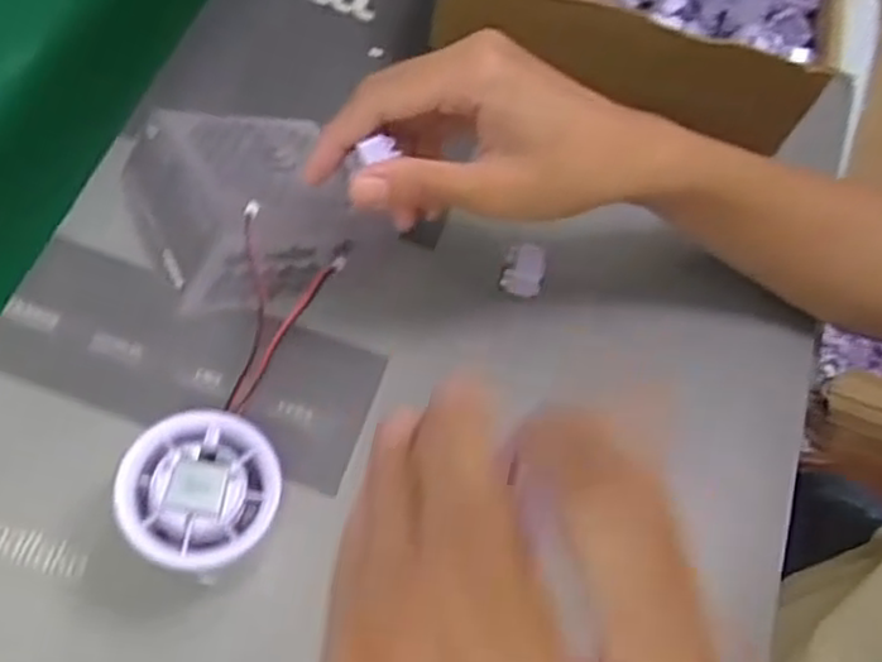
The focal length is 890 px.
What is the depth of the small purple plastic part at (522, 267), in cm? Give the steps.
Edges: (523, 243), (522, 299)
Physical size: about 2.7 cm
Apparent size = sqrt((523 - 522)^2 + (299 - 243)^2) = 56 px
Distance = focal length * physical size / apparent size = 890 * 2.7 / 56 = 42.9 cm
